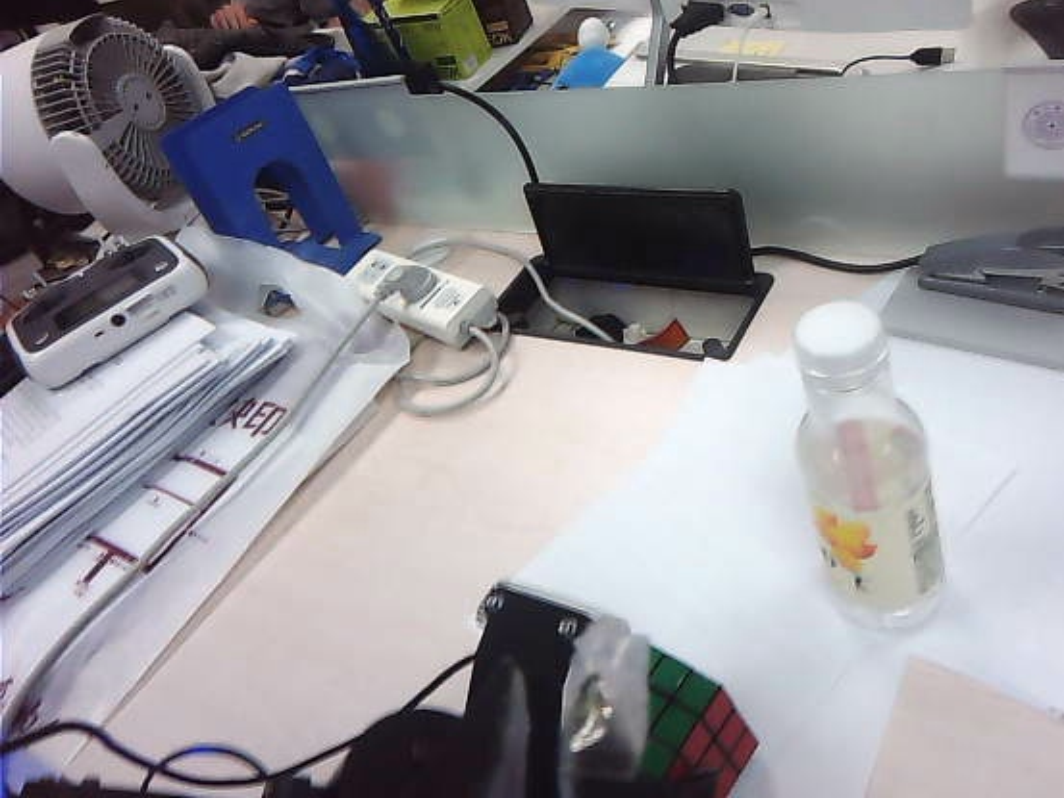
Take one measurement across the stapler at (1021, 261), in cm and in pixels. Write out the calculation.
Actual size ≈ 5.2 cm
Opposite edges: (1014, 304), (1026, 234)
Size in pixels = √((1026 - 1014)² + (304 - 234)²) = 71 px
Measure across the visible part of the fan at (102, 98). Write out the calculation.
Actual size ≈ 21.6 cm
Opposite edges: (85, 210), (115, 20)
Size in pixels = √((115 - 85)² + (210 - 20)²) = 192 px
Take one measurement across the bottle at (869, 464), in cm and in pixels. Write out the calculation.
Actual size ≈ 5.8 cm
Opposite edges: (806, 479), (926, 451)
Size in pixels = √((926 - 806)² + (479 - 451)²) = 123 px
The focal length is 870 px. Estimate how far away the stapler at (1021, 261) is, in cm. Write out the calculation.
Depth = focal length · actual size / size in pixels = 870 · 5.2 / 71 = 63.7 cm
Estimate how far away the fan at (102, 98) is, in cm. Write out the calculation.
Depth = focal length · actual size / size in pixels = 870 · 21.6 / 192 = 97.9 cm
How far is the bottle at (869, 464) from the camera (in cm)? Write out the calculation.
Depth = focal length · actual size / size in pixels = 870 · 5.8 / 123 = 41.0 cm
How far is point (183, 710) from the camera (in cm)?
58.8
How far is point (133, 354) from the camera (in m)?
0.797
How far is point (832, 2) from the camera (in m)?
0.757
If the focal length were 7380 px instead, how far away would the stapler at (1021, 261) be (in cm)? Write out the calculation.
Depth = focal length · actual size / size in pixels = 7380 · 5.2 / 71 = 540.5 cm
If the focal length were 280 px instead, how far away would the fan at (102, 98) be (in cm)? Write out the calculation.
Depth = focal length · actual size / size in pixels = 280 · 21.6 / 192 = 31.5 cm
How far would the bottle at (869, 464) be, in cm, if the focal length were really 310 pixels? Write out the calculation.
Depth = focal length · actual size / size in pixels = 310 · 5.8 / 123 = 14.6 cm
